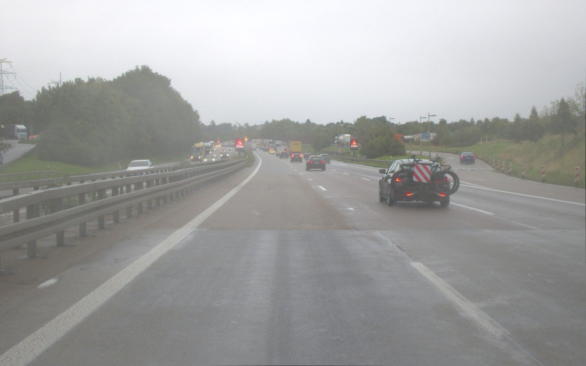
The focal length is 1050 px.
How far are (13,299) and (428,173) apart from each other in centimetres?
1942

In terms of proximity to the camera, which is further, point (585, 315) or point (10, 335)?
point (585, 315)

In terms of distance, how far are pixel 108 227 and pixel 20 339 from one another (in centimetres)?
1197

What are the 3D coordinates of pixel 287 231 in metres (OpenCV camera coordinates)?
(-0.07, 0.94, 19.19)

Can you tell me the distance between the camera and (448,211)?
25.6 meters

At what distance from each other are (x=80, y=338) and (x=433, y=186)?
21252 mm

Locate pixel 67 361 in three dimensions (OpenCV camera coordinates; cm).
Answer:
(-162, 131, 759)

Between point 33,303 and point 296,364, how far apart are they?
3955mm

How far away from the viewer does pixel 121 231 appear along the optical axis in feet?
63.4

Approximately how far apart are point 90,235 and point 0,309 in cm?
840

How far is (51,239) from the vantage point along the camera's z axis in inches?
675

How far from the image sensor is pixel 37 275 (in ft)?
42.7

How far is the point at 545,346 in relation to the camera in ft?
26.4

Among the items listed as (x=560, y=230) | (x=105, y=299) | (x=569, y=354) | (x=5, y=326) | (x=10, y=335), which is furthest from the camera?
(x=560, y=230)

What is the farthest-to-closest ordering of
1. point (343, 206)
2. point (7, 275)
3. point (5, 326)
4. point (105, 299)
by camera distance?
1. point (343, 206)
2. point (7, 275)
3. point (105, 299)
4. point (5, 326)

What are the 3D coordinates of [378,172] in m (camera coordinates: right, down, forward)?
(2.43, -0.20, 29.12)

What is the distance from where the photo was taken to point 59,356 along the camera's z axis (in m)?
7.78

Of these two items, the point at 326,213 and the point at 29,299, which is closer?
the point at 29,299

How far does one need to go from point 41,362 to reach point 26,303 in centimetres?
324

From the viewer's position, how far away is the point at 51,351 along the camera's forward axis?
7944 millimetres

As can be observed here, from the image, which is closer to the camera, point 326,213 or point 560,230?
point 560,230

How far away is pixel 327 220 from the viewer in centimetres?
2216

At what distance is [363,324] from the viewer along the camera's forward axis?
29.9 feet
